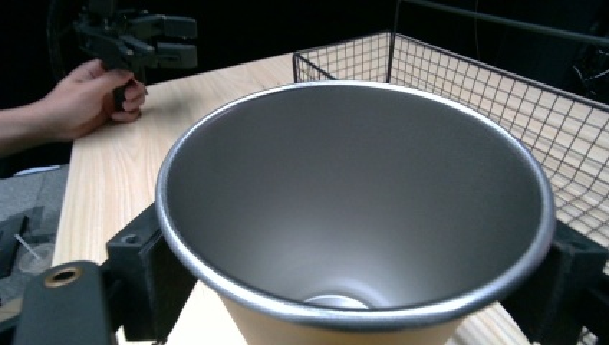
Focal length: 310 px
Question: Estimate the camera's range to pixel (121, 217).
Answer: 280 mm

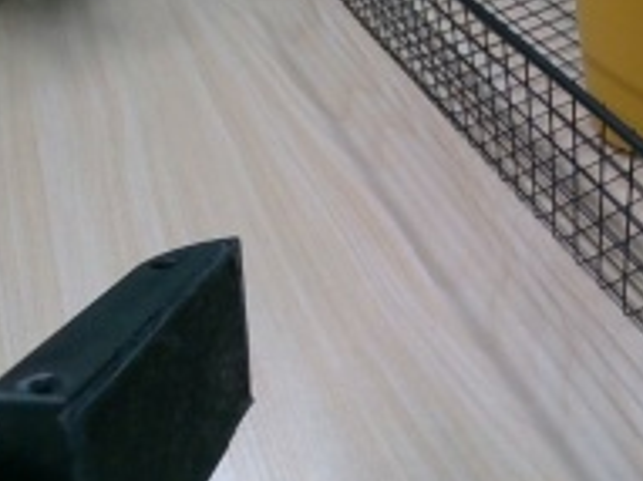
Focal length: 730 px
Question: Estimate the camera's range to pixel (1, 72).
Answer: 435 mm

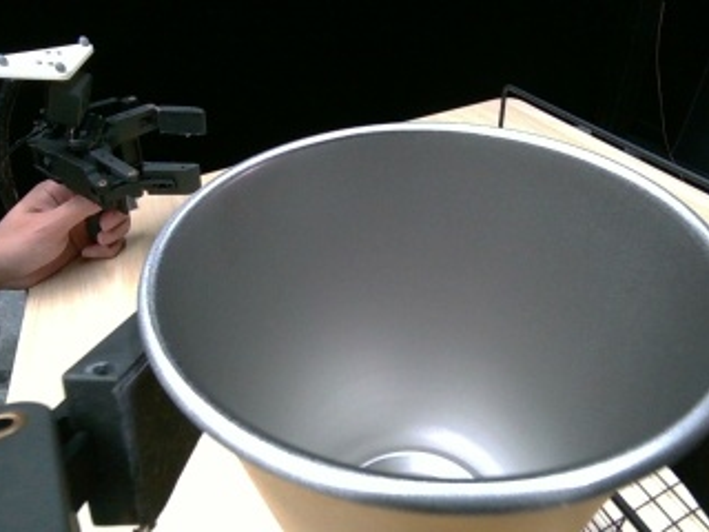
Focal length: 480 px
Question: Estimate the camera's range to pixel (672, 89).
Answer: 1480 mm

